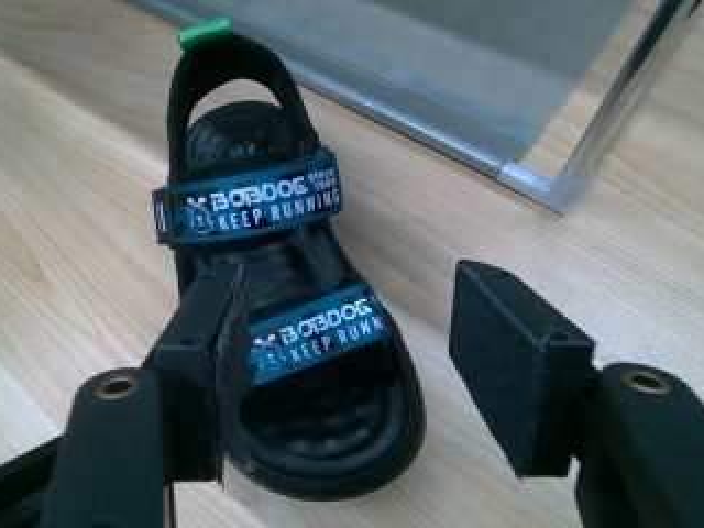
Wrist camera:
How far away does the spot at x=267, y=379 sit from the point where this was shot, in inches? 5.9 in
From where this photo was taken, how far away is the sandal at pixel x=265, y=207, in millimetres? 141 mm
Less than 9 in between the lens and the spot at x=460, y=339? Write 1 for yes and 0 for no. 1
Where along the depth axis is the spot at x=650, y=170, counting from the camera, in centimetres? 24.3 cm
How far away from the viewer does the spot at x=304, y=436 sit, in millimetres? 165 mm
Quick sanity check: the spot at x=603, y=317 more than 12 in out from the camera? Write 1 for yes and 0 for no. 0
